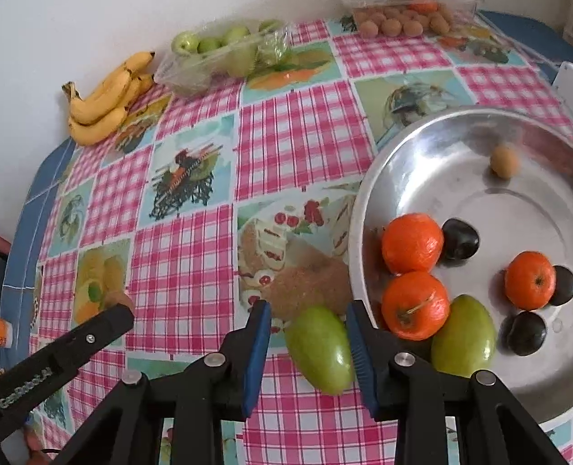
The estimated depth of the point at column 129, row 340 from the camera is 21.0 cm.
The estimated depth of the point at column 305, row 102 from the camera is 25.3 cm.
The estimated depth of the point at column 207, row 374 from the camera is 7.0 cm.
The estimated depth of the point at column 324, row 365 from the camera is 12.0 cm.
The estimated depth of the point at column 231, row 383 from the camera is 7.0 cm.
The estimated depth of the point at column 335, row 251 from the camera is 18.6 cm.
